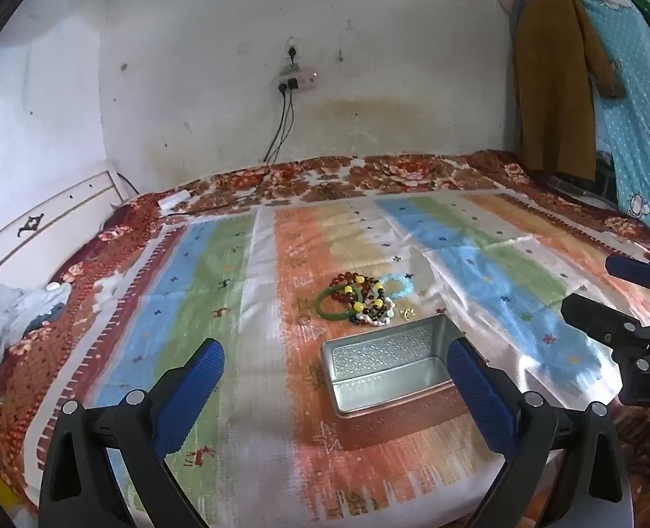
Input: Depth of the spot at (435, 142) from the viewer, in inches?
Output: about 45.3 inches
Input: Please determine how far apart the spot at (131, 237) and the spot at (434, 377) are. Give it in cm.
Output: about 94.3 centimetres
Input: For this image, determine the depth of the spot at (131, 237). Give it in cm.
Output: about 75.7 centimetres
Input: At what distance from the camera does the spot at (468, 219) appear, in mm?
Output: about 693 millimetres
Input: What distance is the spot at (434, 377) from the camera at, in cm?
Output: about 27.5 centimetres
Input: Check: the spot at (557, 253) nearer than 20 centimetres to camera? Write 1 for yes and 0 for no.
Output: 0
